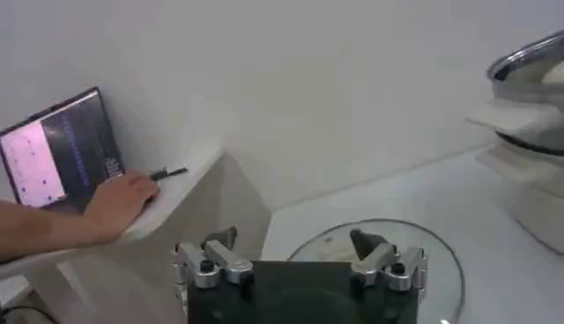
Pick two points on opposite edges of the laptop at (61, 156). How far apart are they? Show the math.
True size ≈ 27.6 cm
Edges: (45, 109), (80, 208)
Size in pixels = √((80 − 45)² + (208 − 109)²) = 105 px
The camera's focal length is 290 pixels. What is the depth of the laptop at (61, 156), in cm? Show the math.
Depth = focal length × true size / size in pixels = 290 × 27.6 / 105 = 76.2 cm
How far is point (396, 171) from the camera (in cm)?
68.6
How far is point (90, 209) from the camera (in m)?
0.43
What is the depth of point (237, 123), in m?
0.70
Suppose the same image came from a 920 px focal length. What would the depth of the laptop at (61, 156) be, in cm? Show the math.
Depth = focal length × true size / size in pixels = 920 × 27.6 / 105 = 241.8 cm
